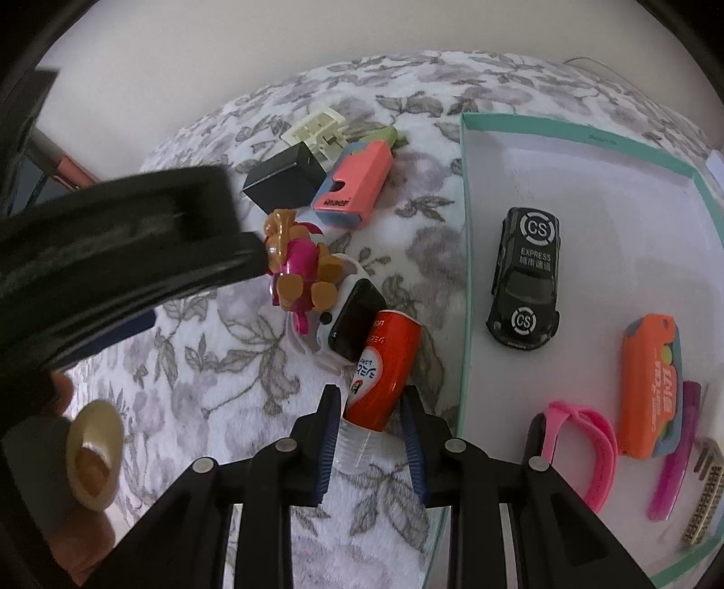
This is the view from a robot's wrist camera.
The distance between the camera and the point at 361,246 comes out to 16.9 cm.
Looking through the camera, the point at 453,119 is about 18.3 cm away.
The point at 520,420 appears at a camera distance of 11.0 cm.
